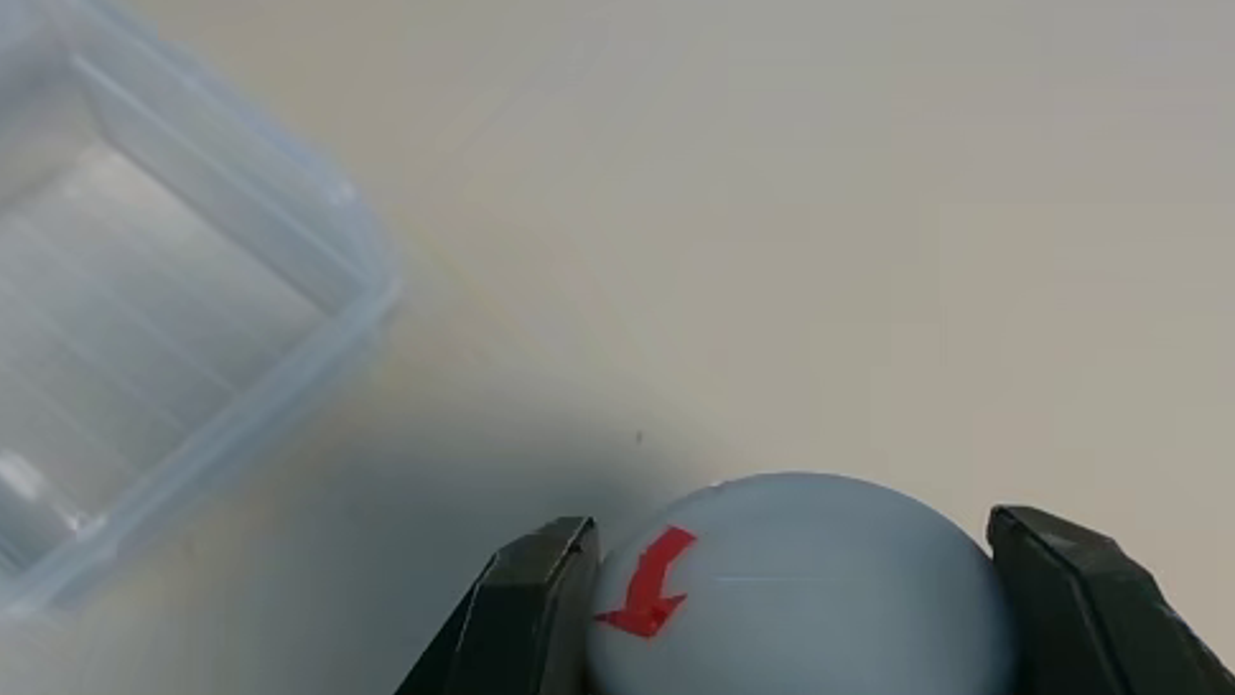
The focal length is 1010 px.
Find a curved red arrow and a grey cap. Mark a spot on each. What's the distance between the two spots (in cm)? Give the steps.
Curved red arrow: at (648, 591), depth ≈ 11.3 cm
Grey cap: at (803, 683), depth ≈ 10.4 cm
Offset in the image plane ≈ 1.9 cm
Depth offset = 11.3 - 10.4 = 0.9 cm
Total distance = sqrt(offset in the image plane^2 + depth offset^2) = sqrt(1.9^2 + 0.9^2) = 2.1 cm
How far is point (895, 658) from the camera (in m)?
0.106
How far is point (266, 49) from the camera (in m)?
0.280
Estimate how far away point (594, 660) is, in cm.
10.8
